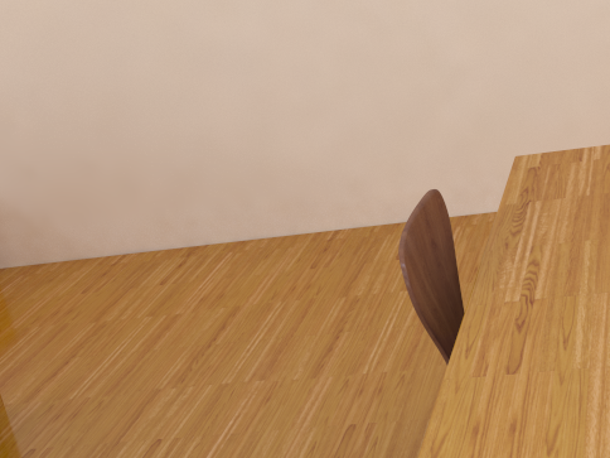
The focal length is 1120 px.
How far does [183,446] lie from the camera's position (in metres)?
2.90

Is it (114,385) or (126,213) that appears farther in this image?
(126,213)

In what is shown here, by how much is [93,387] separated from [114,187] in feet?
4.24

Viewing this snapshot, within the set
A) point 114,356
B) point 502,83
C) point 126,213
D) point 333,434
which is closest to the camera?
point 333,434

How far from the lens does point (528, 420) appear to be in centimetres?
141

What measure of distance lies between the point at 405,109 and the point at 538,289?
233cm

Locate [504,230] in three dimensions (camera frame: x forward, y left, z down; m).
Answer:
(2.10, -0.38, 0.00)

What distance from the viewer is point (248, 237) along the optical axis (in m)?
4.42

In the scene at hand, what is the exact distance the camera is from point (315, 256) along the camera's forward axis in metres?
4.05

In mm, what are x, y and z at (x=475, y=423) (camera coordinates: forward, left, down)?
(1436, -221, 252)

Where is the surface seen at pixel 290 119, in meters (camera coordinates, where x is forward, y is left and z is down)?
(4.19, 0.05, -0.41)

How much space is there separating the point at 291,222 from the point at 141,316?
0.76 metres

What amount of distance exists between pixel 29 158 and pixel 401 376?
2159mm

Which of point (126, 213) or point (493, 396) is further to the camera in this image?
point (126, 213)

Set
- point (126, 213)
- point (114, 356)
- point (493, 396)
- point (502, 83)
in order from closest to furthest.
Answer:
point (493, 396)
point (114, 356)
point (502, 83)
point (126, 213)

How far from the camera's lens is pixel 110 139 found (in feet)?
14.5

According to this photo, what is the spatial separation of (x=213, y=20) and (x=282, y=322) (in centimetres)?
124

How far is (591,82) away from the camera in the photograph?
3841 millimetres

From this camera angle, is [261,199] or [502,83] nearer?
[502,83]

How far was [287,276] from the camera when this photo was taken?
3914 millimetres

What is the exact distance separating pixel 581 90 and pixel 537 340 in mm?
2415

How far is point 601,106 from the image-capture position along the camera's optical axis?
152 inches

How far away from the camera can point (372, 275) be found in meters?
3.75
